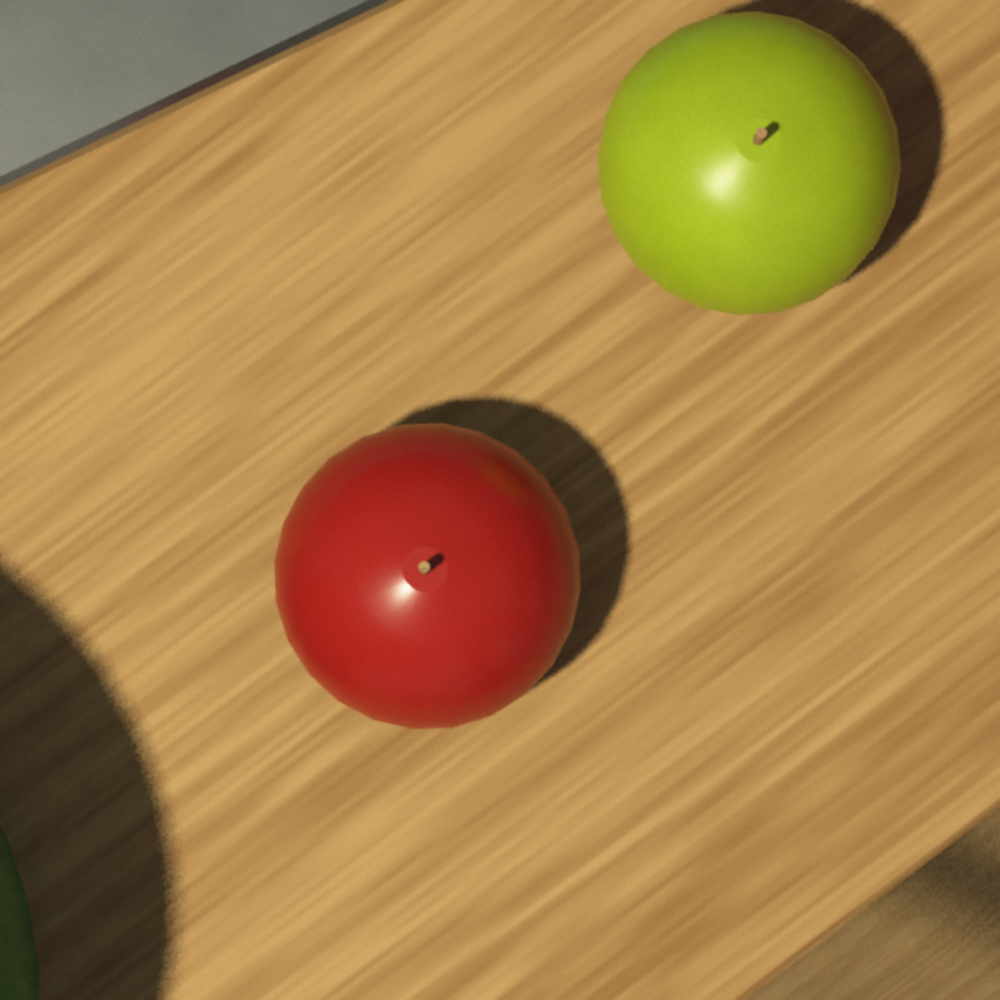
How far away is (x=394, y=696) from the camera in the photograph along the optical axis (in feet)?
2.788

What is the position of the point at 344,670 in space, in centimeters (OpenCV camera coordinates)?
(-3.6, 3.9, 85.0)

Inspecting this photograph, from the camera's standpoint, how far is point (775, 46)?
0.855 m

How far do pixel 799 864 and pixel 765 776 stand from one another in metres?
0.023

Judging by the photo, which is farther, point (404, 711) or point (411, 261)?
point (411, 261)

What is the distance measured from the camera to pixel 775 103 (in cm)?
84.8

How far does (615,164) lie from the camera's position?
864 mm

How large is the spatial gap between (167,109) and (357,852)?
0.188 meters

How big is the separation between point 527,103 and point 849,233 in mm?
100

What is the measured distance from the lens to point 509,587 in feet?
2.766

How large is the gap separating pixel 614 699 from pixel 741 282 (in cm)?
11.3

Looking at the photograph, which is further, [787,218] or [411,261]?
[411,261]

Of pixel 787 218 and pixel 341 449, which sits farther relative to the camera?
pixel 341 449

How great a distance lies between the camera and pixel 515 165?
91.3 cm

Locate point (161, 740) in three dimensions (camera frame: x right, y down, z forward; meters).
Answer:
(-0.083, 0.059, 0.903)

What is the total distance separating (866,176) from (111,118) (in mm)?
187

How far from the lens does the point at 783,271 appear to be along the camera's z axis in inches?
33.74

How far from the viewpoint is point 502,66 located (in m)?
0.915

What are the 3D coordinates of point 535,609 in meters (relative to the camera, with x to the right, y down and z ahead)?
(0.008, 0.025, 0.848)

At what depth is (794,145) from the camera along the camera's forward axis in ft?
2.779

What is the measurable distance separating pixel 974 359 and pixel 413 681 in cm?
16.9
